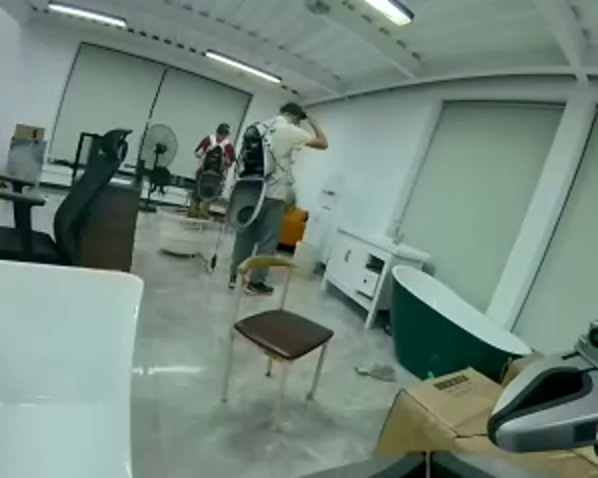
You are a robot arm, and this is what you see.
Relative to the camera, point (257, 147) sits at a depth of 280.1 centimetres.
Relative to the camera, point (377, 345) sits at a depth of 232.5 centimetres.
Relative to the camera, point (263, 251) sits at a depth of 302.5 centimetres.
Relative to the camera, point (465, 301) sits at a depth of 218.8 centimetres.
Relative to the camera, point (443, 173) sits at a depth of 294.3 centimetres.
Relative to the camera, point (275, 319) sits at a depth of 146.1 centimetres.
